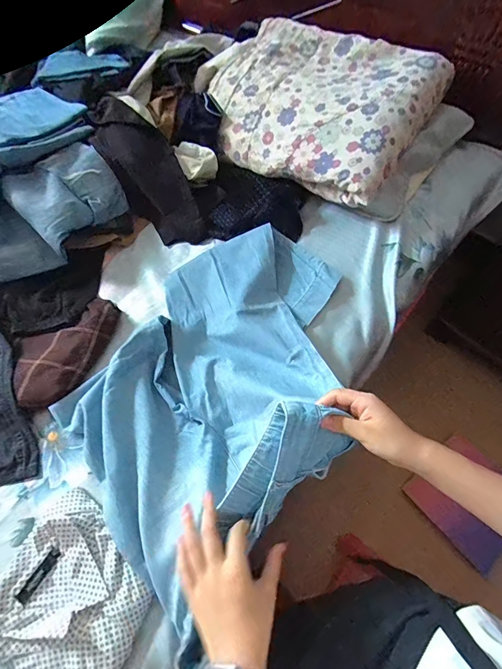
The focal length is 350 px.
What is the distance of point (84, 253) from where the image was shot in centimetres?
76.7

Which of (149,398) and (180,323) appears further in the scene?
(180,323)

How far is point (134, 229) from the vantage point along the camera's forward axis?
32.10 inches

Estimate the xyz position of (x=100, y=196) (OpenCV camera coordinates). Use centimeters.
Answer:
(-32.9, -30.1, 77.3)

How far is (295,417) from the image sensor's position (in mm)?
377

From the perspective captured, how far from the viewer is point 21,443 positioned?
589 mm

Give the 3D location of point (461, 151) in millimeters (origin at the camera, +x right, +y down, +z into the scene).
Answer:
(517, -451, 871)

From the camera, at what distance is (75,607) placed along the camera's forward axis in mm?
451

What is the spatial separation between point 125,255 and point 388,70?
28.06 inches

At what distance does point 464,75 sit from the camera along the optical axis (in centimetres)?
86.3

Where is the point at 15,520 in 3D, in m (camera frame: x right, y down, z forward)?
(-0.354, 0.279, 0.531)

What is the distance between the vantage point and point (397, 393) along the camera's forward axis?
1471 mm

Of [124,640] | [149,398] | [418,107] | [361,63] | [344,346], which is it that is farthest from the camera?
[361,63]

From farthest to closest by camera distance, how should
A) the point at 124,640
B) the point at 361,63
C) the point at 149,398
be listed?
the point at 361,63 > the point at 149,398 > the point at 124,640

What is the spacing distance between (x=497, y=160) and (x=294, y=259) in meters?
0.58

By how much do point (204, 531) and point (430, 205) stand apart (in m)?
0.83

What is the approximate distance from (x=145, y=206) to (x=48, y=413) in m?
0.49

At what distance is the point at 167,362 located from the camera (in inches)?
25.19

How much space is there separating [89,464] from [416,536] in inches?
37.19

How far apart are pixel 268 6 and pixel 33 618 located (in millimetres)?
1508

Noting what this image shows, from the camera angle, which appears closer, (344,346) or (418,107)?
(344,346)

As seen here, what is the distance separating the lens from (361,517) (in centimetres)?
107.9

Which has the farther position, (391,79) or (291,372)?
(391,79)
